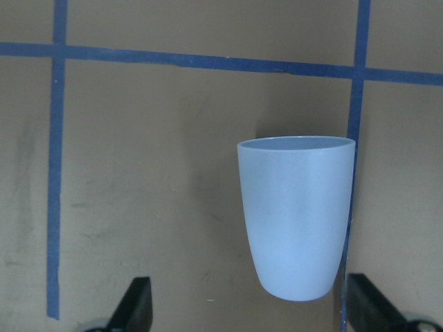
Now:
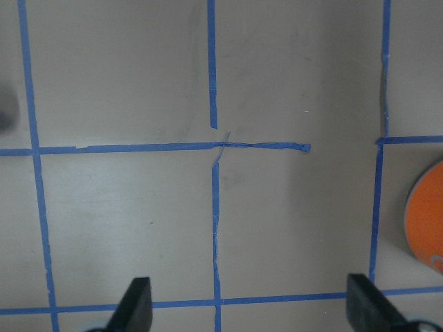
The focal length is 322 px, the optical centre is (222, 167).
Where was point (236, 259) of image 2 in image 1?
out of view
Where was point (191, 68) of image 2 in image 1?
[18, 221]
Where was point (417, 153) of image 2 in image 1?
out of view
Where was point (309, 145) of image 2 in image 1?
out of view
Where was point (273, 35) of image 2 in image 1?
[162, 177]
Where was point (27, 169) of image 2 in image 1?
out of view
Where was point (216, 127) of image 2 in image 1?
[57, 317]
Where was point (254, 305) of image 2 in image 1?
out of view
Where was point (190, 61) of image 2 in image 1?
[18, 210]
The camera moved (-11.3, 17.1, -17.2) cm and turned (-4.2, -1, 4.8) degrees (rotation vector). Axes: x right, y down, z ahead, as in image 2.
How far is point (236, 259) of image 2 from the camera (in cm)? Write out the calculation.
Match in image 1: out of view, so can't triangulate
Depth by eye ≈ 47.8 cm
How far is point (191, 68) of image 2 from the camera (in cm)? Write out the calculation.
Match in image 1: (18, 221)
Lens distortion: small
Corrected for the turn = (18, 221) rotated by (4.2, 1, -4.8) degrees = (32, 213)
Disparity in x = 32 - 191 = -159 px
Pixels from centre = 32 - 222 = -190 px
Depth = (focal length · move right - pixels from centre · move ahead) / disparity = (322 · (-11.3) - (-190) · (-17.2)) / (-159) = (-3638.6 - 3268) / (-159) = -6906.6 / (-159) = 43.4 cm
